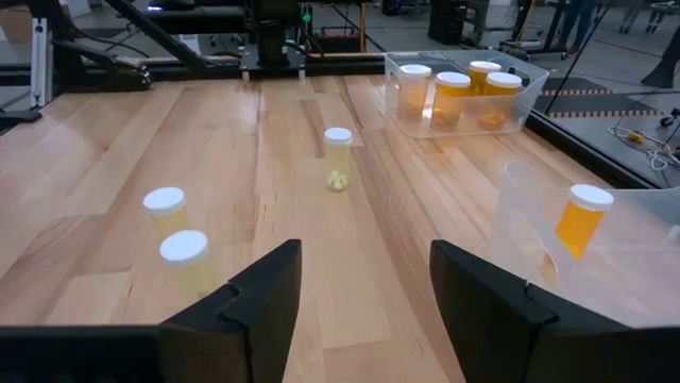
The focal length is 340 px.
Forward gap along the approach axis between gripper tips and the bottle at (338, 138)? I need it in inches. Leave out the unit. 9
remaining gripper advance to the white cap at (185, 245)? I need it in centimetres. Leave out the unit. 8
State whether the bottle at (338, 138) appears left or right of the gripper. left
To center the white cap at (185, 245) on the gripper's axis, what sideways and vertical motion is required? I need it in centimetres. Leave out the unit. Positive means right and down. -10, 5
